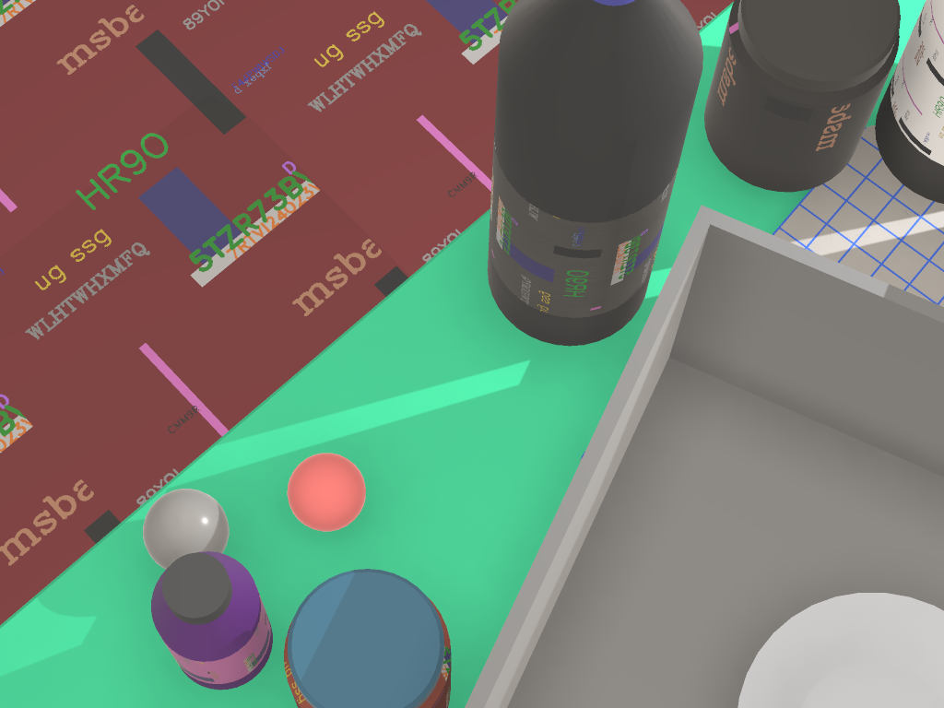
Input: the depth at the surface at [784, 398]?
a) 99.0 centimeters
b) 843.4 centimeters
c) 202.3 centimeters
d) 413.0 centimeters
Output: a
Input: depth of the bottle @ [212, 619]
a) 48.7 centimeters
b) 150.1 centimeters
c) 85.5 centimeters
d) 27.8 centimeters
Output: c
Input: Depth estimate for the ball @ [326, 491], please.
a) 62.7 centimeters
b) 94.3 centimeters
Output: b
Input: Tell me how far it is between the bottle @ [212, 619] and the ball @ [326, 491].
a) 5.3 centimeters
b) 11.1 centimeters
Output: b
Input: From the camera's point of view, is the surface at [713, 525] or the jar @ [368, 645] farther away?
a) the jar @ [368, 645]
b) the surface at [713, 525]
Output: b
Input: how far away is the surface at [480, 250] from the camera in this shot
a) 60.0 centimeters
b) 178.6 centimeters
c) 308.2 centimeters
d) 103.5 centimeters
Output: d
